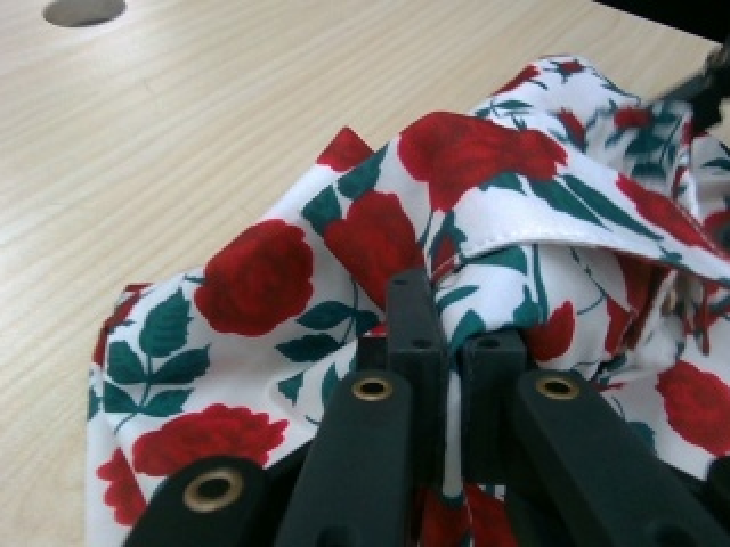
Can you tell how far the cloth located at <254, 274> is from the camera?
1. 15.4 cm
2. 26.3 cm
=> 1.
What's the length of the vector from point <42, 466> to point <65, 450> in centimetres?
=> 0.7 cm.
I want to know how far point <65, 450> is from the camera.
1. 28.8 cm
2. 15.8 cm
=> 2.
Which is the more faraway one, point <42, 466> or point <85, 55>?
1. point <85, 55>
2. point <42, 466>
=> 1.
